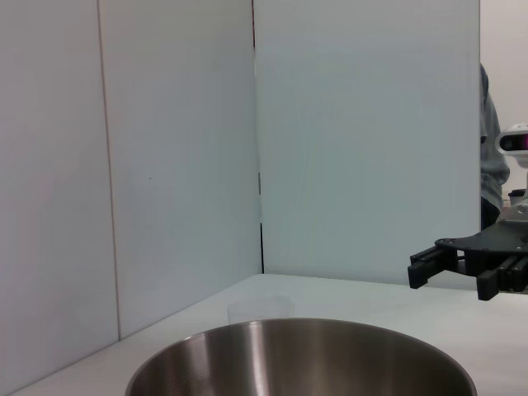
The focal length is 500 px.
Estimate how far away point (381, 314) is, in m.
0.719
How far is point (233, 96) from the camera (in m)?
0.940
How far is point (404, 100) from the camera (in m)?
0.877
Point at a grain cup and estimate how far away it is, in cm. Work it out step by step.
Pixel: (260, 312)
Endpoints: (228, 312), (294, 304)
Apparent span = sqrt((294 - 228)**2 + (312 - 304)**2) = 66 px
Physical span ~ 10.6 cm
Depth = focal length * physical span / apparent span = 500 * 10.6 / 66 = 80.3 cm
